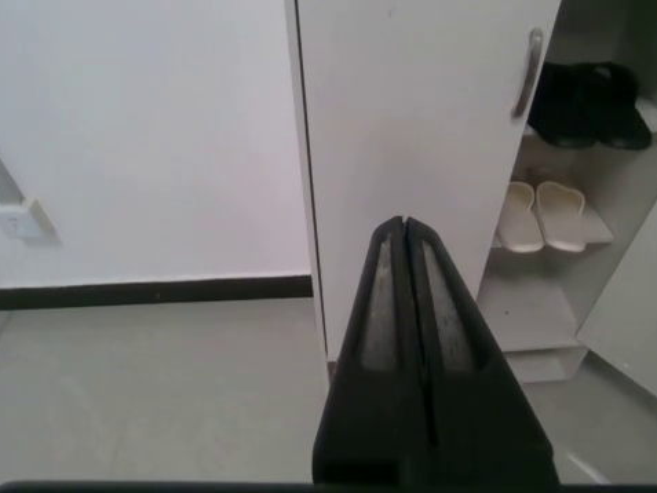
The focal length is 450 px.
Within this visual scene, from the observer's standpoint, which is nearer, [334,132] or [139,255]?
[334,132]

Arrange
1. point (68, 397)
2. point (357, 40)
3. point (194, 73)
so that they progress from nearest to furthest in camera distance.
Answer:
1. point (357, 40)
2. point (194, 73)
3. point (68, 397)

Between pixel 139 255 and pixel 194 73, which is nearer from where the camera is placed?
pixel 194 73

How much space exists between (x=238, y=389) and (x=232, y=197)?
15.18 inches

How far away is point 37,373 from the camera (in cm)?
99.2

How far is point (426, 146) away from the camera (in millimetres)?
496

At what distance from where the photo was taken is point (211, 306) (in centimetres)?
107.7

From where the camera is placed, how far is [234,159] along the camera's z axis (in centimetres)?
83.5

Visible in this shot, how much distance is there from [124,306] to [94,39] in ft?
1.983

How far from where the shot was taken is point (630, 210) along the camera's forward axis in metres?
0.667

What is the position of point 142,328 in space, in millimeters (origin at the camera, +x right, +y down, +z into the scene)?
(-413, 183, 1047)

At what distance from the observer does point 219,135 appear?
0.803 meters

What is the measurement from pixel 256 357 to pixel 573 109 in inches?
29.64

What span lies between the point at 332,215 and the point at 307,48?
0.656 feet

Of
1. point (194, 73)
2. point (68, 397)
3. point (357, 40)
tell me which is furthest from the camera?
point (68, 397)

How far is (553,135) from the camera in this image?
0.535 m

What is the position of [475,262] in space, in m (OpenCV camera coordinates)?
(0.212, 0.022, 0.637)

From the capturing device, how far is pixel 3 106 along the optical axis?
776 mm

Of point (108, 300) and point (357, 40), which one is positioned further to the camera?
point (108, 300)

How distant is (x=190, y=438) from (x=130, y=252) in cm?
40.1

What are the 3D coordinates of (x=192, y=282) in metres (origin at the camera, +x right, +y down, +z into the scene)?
(-0.303, 0.081, 1.044)

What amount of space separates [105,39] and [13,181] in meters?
0.350

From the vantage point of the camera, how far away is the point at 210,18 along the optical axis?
0.677m
